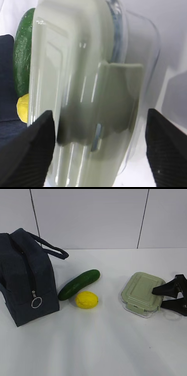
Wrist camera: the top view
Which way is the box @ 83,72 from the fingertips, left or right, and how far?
0.007 meters to the left

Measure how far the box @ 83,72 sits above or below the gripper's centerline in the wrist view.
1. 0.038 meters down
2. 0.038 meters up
2

